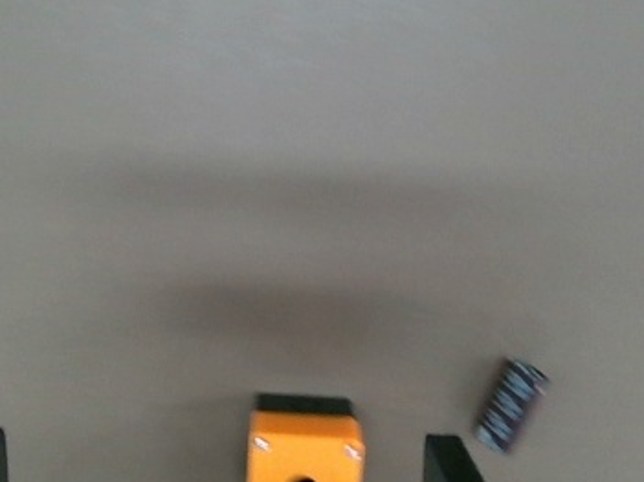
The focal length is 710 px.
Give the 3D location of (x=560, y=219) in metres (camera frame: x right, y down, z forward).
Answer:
(0.167, -0.016, 0.512)

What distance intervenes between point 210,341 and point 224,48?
21.0 centimetres

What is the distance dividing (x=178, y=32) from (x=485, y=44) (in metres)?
0.21

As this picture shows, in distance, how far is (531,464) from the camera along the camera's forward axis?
21.91 inches

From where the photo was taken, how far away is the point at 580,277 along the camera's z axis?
1.716 ft

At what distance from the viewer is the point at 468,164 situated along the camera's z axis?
499 millimetres

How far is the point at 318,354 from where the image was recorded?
0.53m

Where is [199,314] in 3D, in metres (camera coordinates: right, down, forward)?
(-0.089, 0.053, 0.513)

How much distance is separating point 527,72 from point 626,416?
0.27 m

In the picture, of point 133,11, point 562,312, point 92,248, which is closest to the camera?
point 133,11

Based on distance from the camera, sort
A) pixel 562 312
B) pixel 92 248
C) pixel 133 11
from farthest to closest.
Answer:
pixel 562 312, pixel 92 248, pixel 133 11

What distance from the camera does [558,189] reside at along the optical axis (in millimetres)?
507

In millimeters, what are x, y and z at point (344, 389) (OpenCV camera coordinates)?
(15, 109, 533)

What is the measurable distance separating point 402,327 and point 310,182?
125mm

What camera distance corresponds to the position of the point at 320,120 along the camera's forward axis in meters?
0.48

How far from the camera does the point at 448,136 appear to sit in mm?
493

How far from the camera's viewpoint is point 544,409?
54.6cm

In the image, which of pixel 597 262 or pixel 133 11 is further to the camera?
pixel 597 262

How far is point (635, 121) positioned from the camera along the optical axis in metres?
0.50

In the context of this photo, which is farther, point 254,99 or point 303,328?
point 303,328

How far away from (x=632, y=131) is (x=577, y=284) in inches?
4.50

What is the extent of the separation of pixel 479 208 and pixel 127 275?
10.00 inches

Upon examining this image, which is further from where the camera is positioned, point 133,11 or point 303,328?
point 303,328
